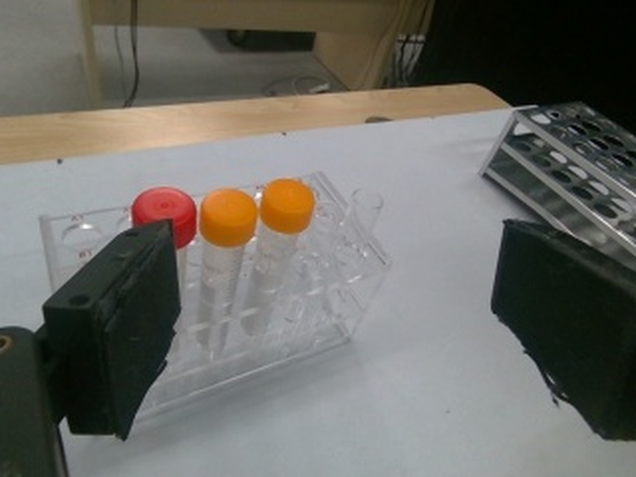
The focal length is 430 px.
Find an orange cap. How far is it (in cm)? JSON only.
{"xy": [229, 207], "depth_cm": 15.4}
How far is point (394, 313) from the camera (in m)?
0.293
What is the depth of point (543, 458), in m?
0.239
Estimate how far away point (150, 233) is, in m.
0.086
